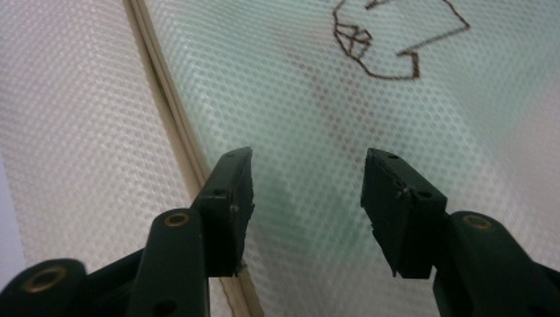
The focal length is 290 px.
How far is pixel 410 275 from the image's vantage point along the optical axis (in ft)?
0.25

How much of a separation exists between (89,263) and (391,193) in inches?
5.31

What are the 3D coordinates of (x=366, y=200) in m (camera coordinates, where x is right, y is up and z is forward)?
(0.030, -0.014, 0.099)

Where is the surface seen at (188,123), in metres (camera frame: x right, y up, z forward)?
(-0.047, 0.018, 0.148)

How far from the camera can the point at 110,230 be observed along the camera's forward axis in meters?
0.14

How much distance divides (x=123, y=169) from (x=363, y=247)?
0.12 meters

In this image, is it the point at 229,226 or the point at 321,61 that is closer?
the point at 229,226

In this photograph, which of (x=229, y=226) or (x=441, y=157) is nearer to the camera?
(x=229, y=226)

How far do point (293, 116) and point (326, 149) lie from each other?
0.02 m

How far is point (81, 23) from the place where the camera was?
0.525 ft

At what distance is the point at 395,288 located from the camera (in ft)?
0.42

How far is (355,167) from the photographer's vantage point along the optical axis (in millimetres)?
143

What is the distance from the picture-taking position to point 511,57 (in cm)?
15.9

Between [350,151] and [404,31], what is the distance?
77 mm

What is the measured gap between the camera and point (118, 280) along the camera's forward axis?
0.200 ft

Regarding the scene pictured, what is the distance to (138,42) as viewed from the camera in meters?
0.16

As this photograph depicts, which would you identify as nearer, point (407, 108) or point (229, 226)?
point (229, 226)
